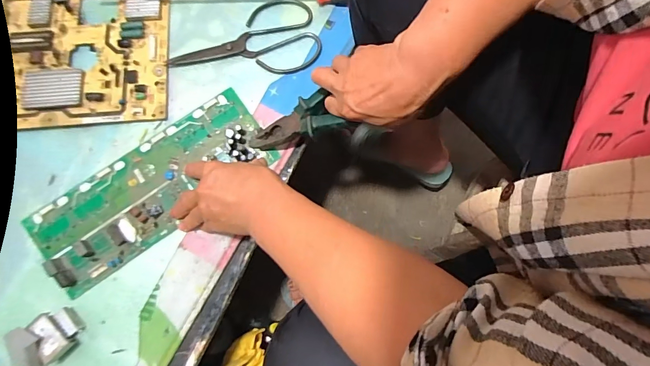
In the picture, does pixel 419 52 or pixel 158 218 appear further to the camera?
pixel 158 218

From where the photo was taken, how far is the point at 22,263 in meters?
0.435

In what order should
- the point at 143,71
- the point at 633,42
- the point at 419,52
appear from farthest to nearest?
the point at 143,71 > the point at 419,52 > the point at 633,42

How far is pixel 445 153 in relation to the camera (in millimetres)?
660

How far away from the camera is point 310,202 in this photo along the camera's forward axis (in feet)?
1.071

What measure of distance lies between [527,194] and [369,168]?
55.4 cm

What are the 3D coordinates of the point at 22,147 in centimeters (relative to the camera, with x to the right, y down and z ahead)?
(-38.1, -4.5, 46.6)

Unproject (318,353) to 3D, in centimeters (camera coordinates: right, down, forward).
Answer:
(-0.5, 13.3, 28.9)

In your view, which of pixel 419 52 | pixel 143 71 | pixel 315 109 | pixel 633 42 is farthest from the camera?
pixel 143 71

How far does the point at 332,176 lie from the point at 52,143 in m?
0.474

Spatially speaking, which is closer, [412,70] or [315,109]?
[412,70]

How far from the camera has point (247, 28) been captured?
0.499 m

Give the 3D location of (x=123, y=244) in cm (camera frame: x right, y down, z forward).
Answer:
(-24.1, 7.3, 44.3)

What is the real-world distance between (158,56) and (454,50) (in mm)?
375

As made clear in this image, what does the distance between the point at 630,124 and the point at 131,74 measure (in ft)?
1.667

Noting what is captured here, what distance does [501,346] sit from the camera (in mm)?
172

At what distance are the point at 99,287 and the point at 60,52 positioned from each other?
305mm

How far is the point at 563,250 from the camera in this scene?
17.8 cm

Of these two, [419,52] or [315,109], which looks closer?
[419,52]

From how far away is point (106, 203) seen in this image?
1.468 feet

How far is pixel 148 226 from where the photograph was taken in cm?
44.7

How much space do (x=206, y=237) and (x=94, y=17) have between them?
34.0cm

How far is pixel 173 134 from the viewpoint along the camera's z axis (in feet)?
1.518
